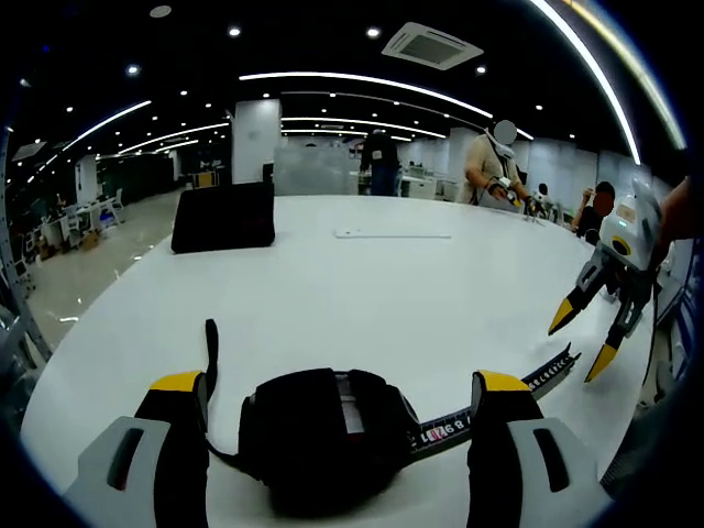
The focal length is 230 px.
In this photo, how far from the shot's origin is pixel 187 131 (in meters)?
4.04

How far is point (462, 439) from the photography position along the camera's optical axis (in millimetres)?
118

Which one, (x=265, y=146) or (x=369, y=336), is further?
(x=265, y=146)

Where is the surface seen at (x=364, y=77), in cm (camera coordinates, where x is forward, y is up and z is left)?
(316.4, 344.0, -30.1)

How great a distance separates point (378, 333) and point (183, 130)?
259.22 inches

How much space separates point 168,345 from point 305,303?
17.5 centimetres

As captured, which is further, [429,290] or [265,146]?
[265,146]

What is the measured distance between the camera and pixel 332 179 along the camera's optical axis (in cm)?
136.6

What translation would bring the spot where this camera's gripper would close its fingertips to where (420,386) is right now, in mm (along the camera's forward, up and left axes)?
(66, -48, -61)

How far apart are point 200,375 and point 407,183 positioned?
3701mm

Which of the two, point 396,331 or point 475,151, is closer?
point 396,331

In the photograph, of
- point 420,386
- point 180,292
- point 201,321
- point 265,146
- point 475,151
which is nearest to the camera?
point 420,386

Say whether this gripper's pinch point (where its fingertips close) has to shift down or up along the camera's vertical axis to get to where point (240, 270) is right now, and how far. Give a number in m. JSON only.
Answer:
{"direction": "up", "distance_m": 0.055}

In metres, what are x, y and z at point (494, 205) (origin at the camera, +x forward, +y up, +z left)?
(1.286, 0.417, -0.972)

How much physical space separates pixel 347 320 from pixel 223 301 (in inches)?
6.28

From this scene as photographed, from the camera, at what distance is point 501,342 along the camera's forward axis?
22.4cm

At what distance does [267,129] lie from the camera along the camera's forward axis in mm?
3953

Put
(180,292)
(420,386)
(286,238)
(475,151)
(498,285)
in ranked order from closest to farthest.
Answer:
(420,386) < (180,292) < (498,285) < (286,238) < (475,151)

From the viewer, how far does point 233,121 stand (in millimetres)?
3713

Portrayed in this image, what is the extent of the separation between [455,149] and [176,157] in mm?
7416

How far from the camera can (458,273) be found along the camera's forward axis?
15.26 inches

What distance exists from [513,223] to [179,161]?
6562mm

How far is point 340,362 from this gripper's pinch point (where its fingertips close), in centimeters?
9.6

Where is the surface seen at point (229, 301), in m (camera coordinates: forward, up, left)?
(0.268, -0.043, 0.152)

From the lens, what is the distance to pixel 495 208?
4.253ft

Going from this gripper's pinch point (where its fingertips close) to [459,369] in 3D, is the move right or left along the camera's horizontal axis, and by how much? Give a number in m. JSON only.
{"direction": "right", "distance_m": 0.107}

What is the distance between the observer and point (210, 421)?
0.408 ft
